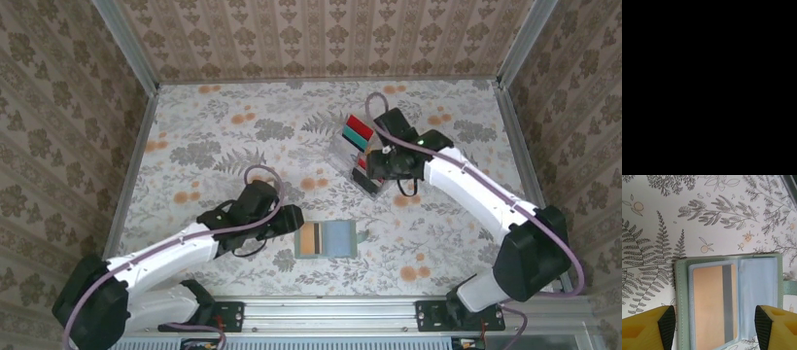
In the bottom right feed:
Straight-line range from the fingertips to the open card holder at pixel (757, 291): 125 mm.
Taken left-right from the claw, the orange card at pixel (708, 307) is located 5 mm to the left.
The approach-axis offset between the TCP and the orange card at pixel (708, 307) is 56 mm.
